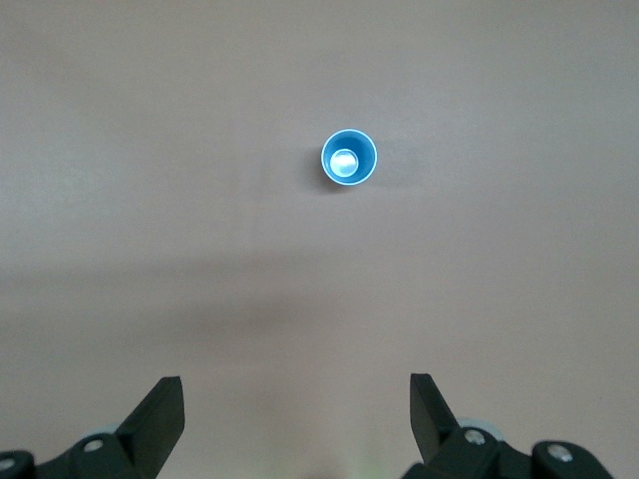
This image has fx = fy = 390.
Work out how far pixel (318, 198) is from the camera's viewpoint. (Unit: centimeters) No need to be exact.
66 cm
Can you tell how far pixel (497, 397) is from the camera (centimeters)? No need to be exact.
70 cm
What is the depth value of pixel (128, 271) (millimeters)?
680 mm
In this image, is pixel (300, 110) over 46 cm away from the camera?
yes
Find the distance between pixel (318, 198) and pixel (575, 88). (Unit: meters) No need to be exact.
0.46 m
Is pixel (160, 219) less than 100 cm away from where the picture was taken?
yes
